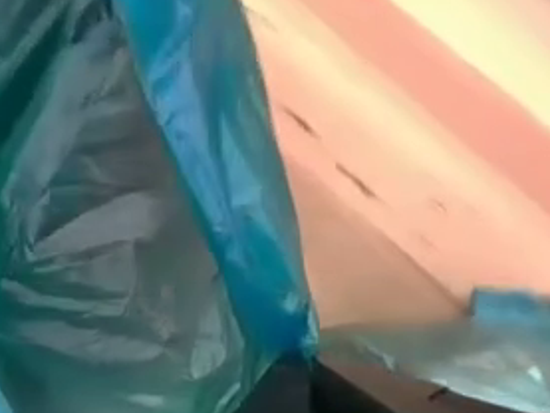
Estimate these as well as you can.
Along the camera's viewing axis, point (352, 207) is 33 centimetres out.
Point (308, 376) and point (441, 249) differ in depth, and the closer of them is point (308, 376).
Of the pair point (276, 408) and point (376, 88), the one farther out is point (376, 88).
